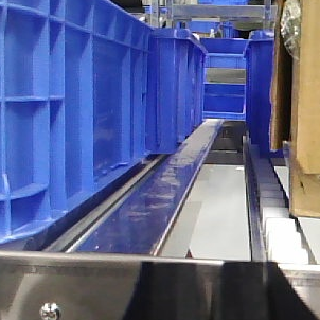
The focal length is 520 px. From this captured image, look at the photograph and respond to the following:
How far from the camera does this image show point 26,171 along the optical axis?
1.068 ft

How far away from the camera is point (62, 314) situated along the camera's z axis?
0.795ft

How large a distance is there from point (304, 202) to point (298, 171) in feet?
0.084

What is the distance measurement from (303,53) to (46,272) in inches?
9.17

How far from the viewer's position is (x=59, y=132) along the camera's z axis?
0.356 m

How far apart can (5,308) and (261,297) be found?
0.592 feet

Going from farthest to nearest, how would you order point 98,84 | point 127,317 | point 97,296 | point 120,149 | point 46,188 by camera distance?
point 120,149 > point 98,84 > point 46,188 > point 97,296 > point 127,317

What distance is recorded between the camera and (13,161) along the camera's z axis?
31.1 cm

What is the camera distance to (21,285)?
248 millimetres

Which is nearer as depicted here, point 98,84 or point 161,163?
point 98,84

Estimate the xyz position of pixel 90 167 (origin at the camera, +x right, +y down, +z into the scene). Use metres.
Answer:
(-0.054, 0.006, 0.418)

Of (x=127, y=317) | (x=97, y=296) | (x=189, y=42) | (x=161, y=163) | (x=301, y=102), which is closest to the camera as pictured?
(x=127, y=317)

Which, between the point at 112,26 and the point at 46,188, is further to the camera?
the point at 112,26

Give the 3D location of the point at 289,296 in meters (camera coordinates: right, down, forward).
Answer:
(0.024, 0.025, 0.096)

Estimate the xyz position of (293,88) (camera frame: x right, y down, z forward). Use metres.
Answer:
(0.099, -0.053, 0.384)

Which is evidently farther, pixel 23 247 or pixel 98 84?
pixel 98 84

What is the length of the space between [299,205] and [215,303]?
1.021 ft

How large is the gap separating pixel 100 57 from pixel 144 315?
1.219ft

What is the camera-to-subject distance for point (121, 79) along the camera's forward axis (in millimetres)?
534

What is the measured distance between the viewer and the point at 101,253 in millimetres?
246

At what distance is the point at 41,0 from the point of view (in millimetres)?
317

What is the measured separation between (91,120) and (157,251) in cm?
13.8

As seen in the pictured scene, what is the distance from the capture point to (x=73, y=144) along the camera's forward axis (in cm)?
39.2
